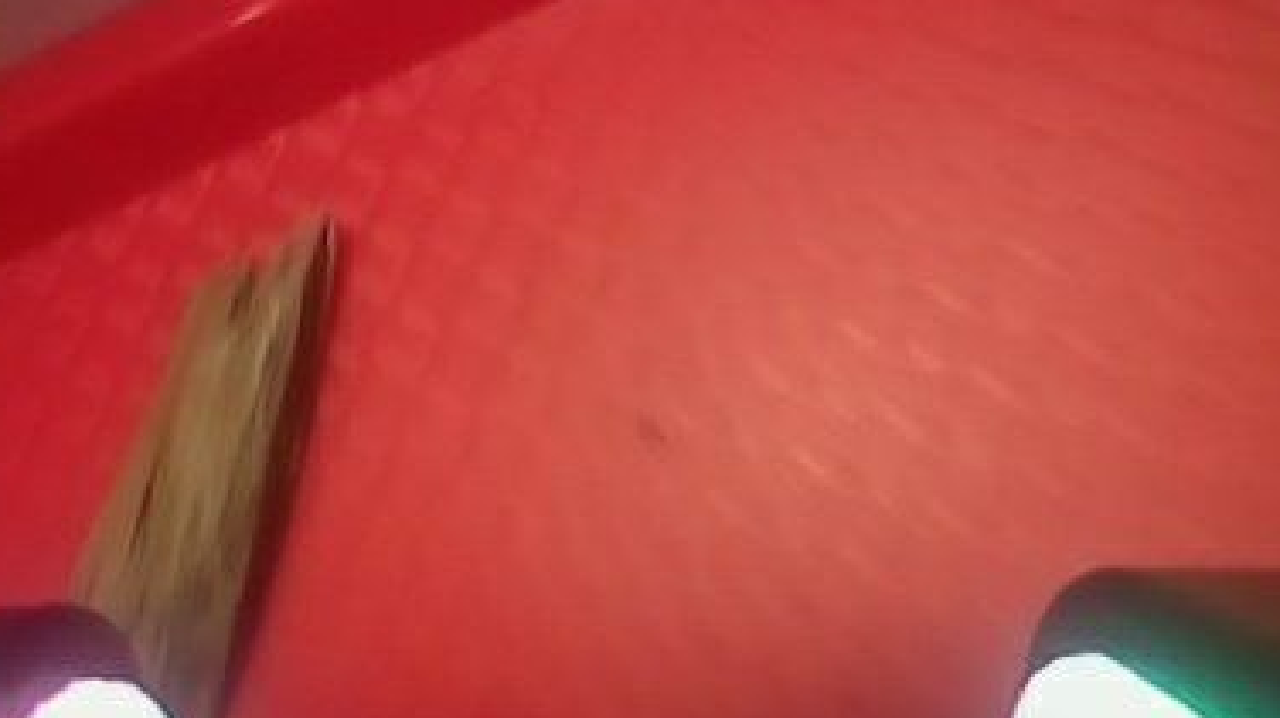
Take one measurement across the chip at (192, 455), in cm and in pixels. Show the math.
Real size: about 2.5 cm
Edge pixels: (136, 437), (291, 488)
Size in the image = sqrt((291 - 136)^2 + (488 - 437)^2) = 163 px
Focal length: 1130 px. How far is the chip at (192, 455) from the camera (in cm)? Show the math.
Depth = focal length * real size / size in the image = 1130 * 2.5 / 163 = 17.3 cm
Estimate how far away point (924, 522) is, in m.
0.145
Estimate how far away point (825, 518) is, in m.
0.148
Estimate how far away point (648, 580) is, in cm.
15.0
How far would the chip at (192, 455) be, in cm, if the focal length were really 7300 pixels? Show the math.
Depth = focal length * real size / size in the image = 7300 * 2.5 / 163 = 112.0 cm
